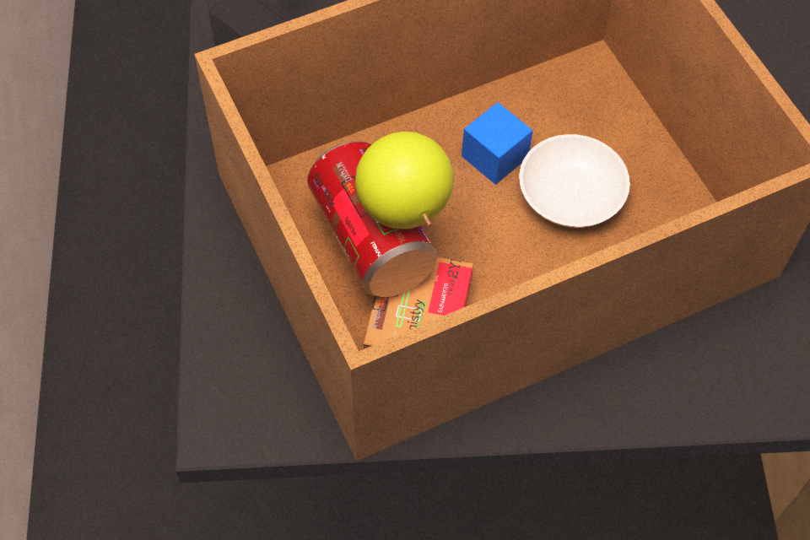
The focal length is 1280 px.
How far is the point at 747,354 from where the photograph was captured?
1.068m

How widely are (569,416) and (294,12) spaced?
0.486 m

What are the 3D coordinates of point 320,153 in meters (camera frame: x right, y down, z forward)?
(-0.077, -0.105, 1.160)

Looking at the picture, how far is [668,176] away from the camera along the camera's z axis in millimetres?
1152

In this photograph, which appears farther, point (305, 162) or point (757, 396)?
point (305, 162)

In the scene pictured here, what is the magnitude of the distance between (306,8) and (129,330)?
86.8 centimetres

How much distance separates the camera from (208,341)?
3.506 feet

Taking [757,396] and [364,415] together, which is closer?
[364,415]

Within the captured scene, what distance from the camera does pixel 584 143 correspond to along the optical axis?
3.756 feet

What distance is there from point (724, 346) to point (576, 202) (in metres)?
0.179

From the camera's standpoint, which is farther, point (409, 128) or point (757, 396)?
point (409, 128)

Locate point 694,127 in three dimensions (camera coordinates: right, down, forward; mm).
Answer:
(254, -125, 1125)

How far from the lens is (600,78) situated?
3.955 feet

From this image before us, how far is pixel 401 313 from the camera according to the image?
3.448 feet

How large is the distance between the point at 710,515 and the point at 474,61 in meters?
0.942

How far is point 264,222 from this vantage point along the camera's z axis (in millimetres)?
992

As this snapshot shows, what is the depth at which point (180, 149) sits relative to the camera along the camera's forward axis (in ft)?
7.020

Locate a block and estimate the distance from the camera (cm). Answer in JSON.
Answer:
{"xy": [496, 143], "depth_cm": 111.5}
